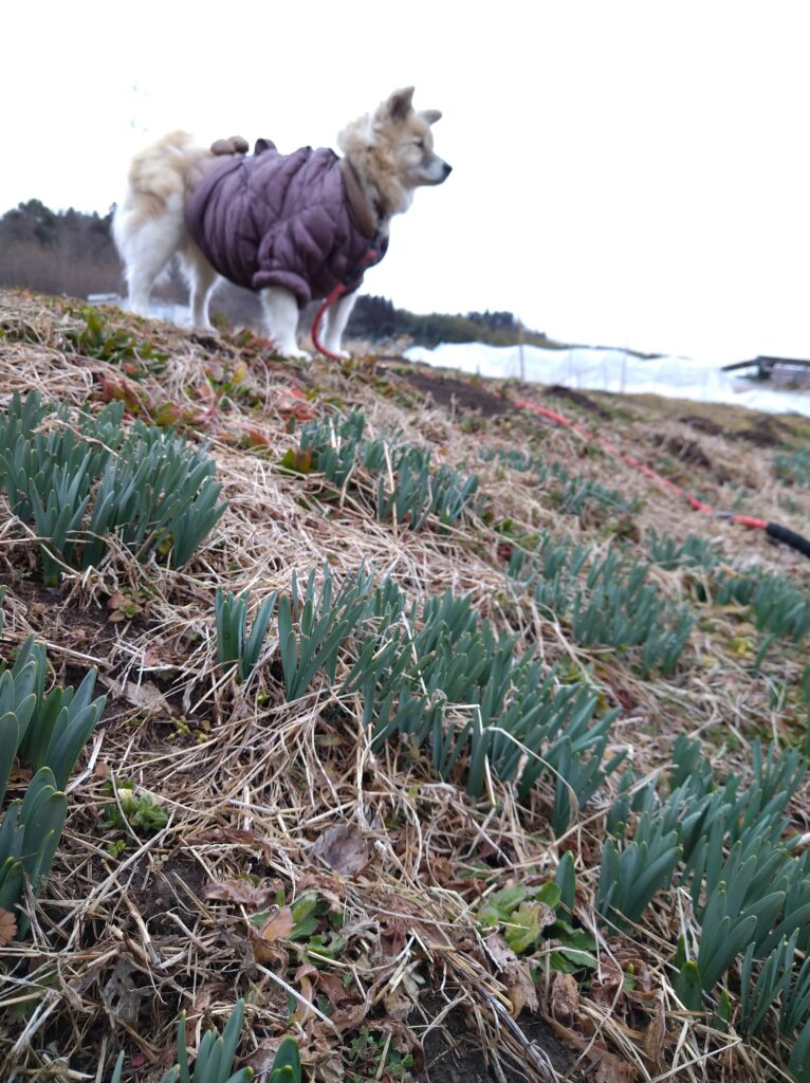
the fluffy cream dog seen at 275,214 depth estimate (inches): 59
